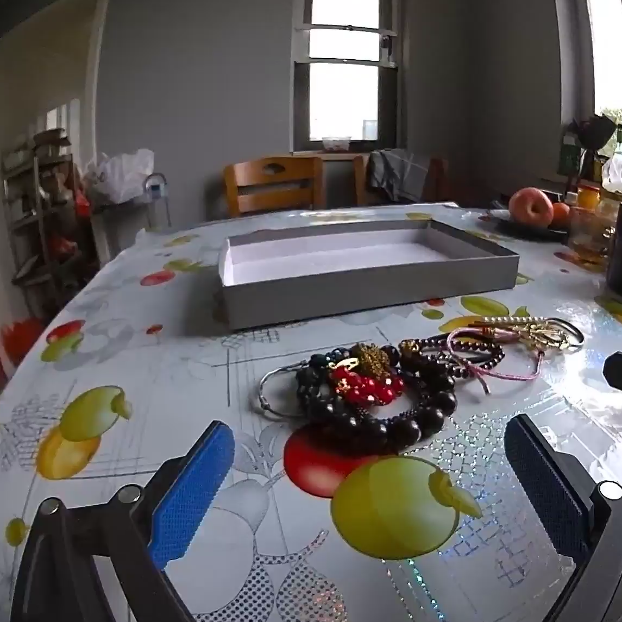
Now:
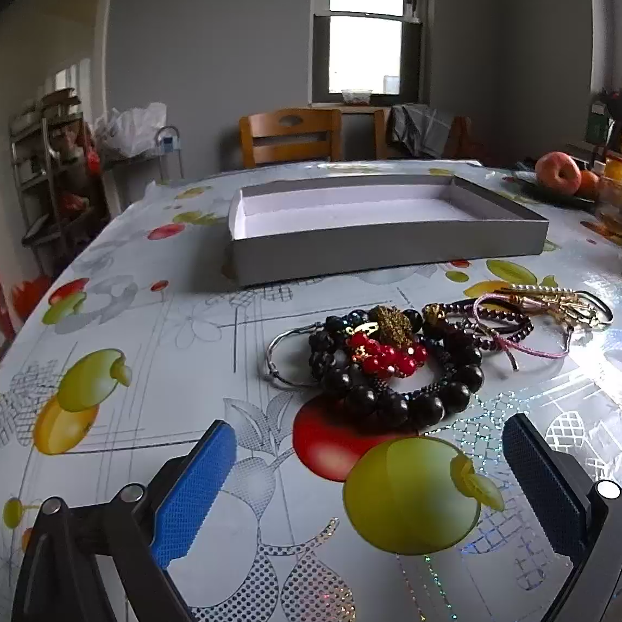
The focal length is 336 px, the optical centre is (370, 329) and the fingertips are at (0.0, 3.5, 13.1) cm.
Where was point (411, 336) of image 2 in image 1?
[389, 369]
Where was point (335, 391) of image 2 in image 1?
[321, 419]
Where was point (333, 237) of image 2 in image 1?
[316, 282]
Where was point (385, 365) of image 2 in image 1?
[365, 395]
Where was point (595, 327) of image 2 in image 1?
[566, 349]
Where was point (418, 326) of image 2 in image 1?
[395, 360]
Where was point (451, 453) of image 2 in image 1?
[429, 469]
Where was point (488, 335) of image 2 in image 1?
[461, 364]
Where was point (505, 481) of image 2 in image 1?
[481, 491]
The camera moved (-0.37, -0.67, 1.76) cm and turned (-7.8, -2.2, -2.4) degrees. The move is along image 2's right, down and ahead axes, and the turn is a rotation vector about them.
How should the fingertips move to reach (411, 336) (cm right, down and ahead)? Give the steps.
In image 1: (389, 369)
Lens distortion: small
Without the rotation = (389, 369) rotated by (7.8, 2.2, 2.4) degrees = (401, 324)
Disparity in y = 324 - 336 = -12 px
Pixels from centre = 324 - 329 = -5 px
Depth = (focal length * move down - pixels from centre * move ahead) / disparity = (336 * (-0.67) - (-5) * 1.76) / (-12) = (-225.12 - (-8.8)) / (-12) = -216.32 / (-12) = 18.0 cm
Right of the camera = (x - centre x) * depth / focal length = (411 - 370) * 18.0 / 336 = 2.2 cm
Down from the camera = (y - centre y) * depth / focal length = (336 - 329) * 18.0 / 336 = 0.4 cm
Offset = (right, down, depth) - fingertips = (2.2, 0.4, 18.0) - (0.0, 3.5, 13.1) = (2.2, -3.1, 4.9) cm
Would the fingertips close on that exact spot? no
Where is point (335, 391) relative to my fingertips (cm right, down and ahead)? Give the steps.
In image 1: (321, 419)
Lens distortion: too large to triangulate
Estimated depth: about 15.0 cm
Right of the camera = (x - centre x) * depth / focal length = (335 - 370) * 15.0 / 336 = -1.6 cm
Down from the camera = (y - centre y) * depth / focal length = (391 - 329) * 15.0 / 336 = 2.8 cm
Offset = (right, down, depth) - fingertips = (-1.6, 2.8, 15.0) - (0.0, 3.5, 13.1) = (-1.6, -0.7, 1.9) cm
Would the fingertips close on that exact spot? no
